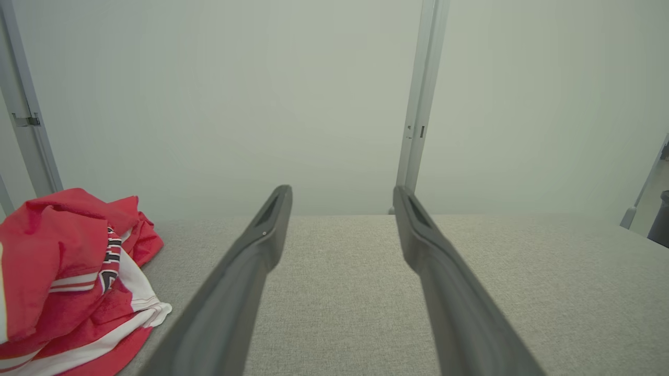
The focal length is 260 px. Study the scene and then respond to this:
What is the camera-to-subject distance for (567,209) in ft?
3.04

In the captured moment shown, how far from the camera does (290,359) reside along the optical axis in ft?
0.75

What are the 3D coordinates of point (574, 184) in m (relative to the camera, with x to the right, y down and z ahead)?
(0.870, 0.017, 0.890)

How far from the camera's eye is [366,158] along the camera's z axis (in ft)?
2.50

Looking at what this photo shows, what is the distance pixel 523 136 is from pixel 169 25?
3.422ft

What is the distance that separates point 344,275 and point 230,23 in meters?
0.62

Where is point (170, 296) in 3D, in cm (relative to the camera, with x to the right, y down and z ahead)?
(-18.7, 13.4, 28.7)

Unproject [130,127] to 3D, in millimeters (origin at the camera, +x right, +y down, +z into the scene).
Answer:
(-531, -136, 652)

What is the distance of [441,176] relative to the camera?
82.2cm

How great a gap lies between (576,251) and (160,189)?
0.96 metres

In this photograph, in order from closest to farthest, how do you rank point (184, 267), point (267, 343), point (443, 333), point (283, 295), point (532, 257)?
1. point (443, 333)
2. point (267, 343)
3. point (283, 295)
4. point (184, 267)
5. point (532, 257)

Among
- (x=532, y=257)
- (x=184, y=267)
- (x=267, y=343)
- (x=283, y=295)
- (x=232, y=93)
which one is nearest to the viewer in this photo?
(x=267, y=343)

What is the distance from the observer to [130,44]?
1.924 ft

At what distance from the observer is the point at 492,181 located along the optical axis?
2.786 ft

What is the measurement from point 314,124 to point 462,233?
1.495 ft

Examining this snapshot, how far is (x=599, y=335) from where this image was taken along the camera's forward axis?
0.26m

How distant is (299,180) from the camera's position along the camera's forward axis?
2.492 ft

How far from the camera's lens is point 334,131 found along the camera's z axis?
0.72 meters

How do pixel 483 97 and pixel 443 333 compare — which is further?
pixel 483 97

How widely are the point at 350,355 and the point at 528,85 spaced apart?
88.2cm

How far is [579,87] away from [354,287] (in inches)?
38.04

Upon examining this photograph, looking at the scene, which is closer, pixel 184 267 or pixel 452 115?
pixel 184 267

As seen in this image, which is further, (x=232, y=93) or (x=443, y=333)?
(x=232, y=93)
